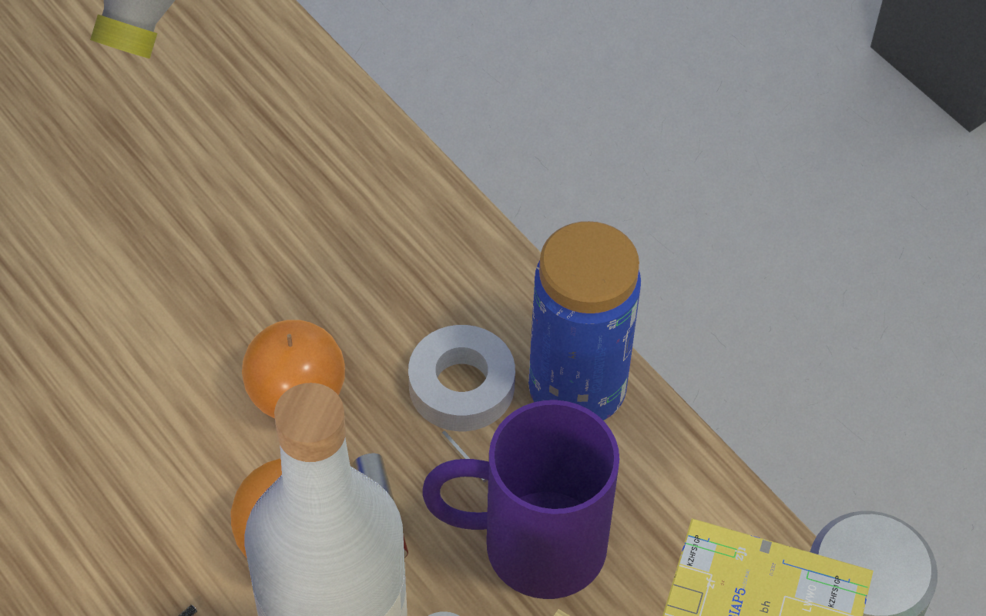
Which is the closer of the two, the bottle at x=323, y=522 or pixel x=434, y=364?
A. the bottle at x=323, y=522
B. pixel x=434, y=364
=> A
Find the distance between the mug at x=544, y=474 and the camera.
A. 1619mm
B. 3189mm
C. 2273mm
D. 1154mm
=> D
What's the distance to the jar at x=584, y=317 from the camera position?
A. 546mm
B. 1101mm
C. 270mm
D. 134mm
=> B
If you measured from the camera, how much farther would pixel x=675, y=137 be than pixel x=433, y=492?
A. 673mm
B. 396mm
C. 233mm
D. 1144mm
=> D
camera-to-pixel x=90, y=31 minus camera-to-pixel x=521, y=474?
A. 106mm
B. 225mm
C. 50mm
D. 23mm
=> B
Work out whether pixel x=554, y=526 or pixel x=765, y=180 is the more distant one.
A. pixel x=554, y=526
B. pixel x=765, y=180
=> B
